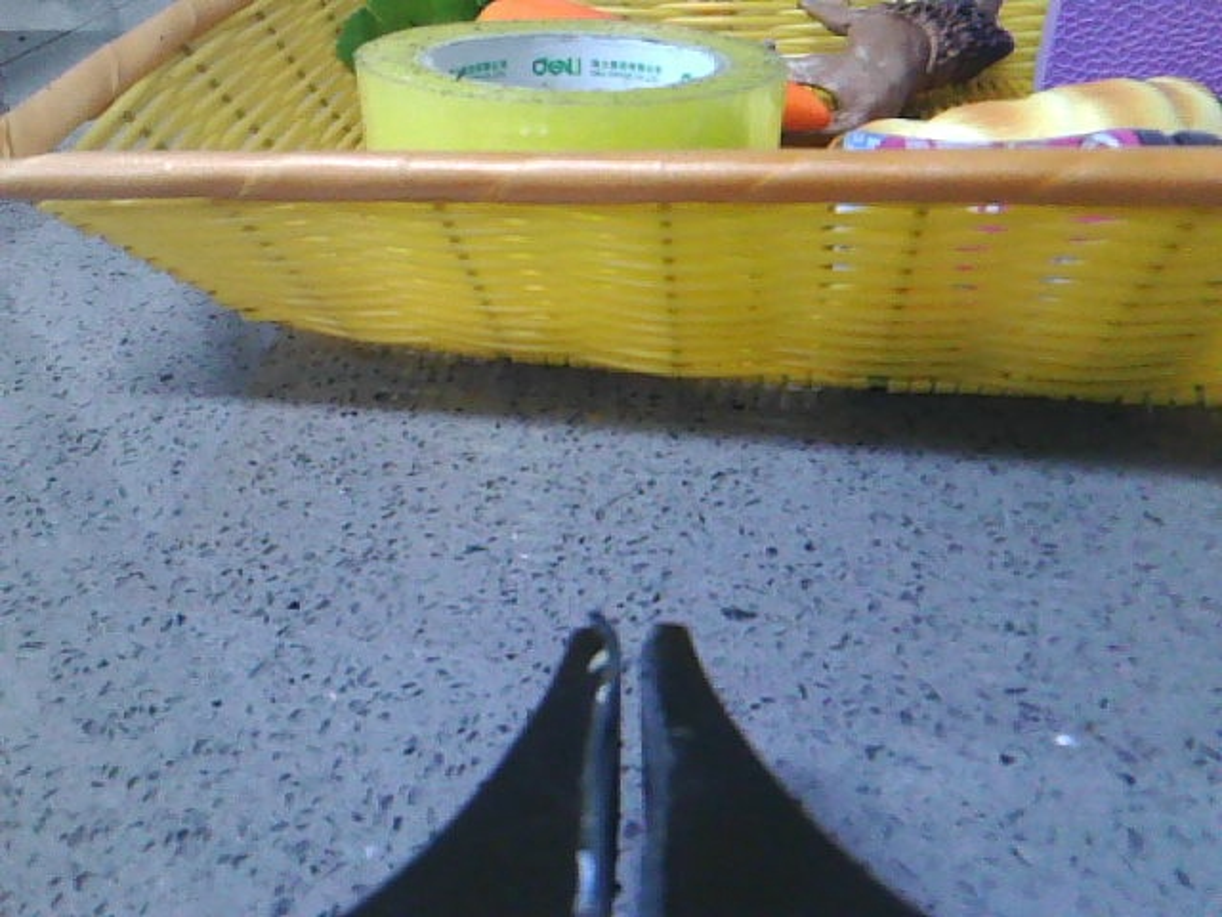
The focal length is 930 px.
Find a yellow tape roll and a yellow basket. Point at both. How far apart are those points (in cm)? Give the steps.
Yellow tape roll: pixel (655, 94), depth ≈ 21.1 cm
Yellow basket: pixel (1016, 272), depth ≈ 17.2 cm
Difference across the image ≈ 8.0 cm
Depth difference = 21.1 - 17.2 = 3.9 cm
Total distance = √(difference across the image² + depth difference²) = √(8.0² + 3.9²) = 8.9 cm
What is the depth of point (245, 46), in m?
0.302
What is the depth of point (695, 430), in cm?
21.9
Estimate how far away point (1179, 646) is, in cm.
16.6
